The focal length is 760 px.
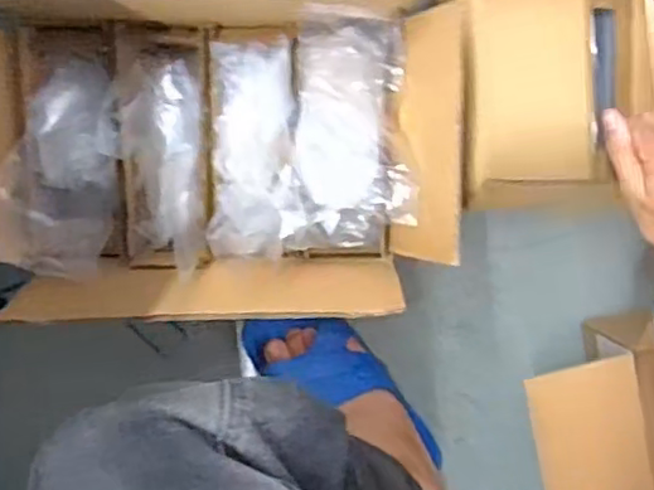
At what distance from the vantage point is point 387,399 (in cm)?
76.7

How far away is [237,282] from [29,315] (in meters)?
0.16

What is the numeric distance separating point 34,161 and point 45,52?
0.299 feet

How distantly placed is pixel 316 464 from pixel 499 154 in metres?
0.33

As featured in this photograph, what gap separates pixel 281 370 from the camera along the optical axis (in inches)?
30.28

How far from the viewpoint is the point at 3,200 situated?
0.59 m

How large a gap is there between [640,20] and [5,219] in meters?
0.55

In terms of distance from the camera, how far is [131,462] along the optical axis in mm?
345

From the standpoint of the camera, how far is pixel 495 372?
0.80m

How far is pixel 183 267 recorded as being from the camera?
0.59 meters

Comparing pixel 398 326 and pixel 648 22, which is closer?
pixel 648 22

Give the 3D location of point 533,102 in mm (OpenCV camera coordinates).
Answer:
(172, -119, 630)

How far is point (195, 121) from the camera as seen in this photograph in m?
0.61

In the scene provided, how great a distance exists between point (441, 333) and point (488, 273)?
3.12 inches

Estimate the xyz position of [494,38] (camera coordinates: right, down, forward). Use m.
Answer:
(0.140, -0.172, 0.632)

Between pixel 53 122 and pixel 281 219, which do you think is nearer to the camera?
pixel 281 219

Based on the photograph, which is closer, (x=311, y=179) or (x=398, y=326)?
(x=311, y=179)

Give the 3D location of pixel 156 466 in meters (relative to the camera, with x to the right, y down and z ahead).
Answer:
(-0.078, 0.102, 0.346)

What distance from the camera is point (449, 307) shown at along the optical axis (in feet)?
2.59

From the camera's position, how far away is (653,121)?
528 millimetres

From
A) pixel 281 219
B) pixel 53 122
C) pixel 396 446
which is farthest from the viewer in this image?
pixel 396 446

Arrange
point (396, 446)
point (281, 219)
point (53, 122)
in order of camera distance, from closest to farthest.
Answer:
1. point (281, 219)
2. point (53, 122)
3. point (396, 446)

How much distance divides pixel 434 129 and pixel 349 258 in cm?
13.6
